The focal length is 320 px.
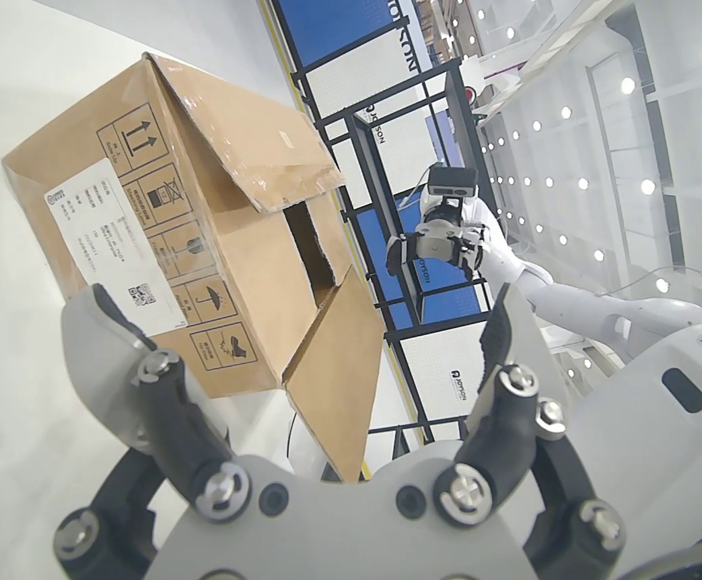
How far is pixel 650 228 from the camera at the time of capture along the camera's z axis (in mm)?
4436

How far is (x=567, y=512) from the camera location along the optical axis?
71 millimetres

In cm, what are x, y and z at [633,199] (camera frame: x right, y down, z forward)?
(418.1, -132.3, 456.5)

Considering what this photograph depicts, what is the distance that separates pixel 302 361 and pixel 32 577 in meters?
0.220

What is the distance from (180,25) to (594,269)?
21.664ft

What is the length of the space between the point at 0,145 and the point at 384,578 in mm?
351

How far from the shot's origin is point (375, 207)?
3.515 ft

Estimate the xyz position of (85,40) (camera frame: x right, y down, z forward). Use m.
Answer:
(-0.285, -0.267, 0.300)

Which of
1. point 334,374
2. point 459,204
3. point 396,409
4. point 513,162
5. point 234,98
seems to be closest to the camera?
point 234,98

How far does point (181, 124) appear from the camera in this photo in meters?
0.190

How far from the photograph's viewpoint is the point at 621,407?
1.225 ft

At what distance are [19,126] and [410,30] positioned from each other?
10.623 ft

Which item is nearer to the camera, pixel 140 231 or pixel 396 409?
pixel 140 231

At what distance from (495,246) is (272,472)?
1.910ft

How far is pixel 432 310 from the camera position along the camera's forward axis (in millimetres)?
3408

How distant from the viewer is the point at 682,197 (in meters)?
3.936

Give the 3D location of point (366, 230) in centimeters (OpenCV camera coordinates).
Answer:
(15.8, -61.4, 328.4)

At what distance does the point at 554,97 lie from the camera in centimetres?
518.4

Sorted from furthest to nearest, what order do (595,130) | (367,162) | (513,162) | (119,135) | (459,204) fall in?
(513,162) > (595,130) > (367,162) > (459,204) > (119,135)

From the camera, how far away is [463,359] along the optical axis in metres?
3.501

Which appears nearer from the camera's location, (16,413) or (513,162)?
(16,413)

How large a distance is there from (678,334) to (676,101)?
17.015 ft

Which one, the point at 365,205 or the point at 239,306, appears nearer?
the point at 239,306
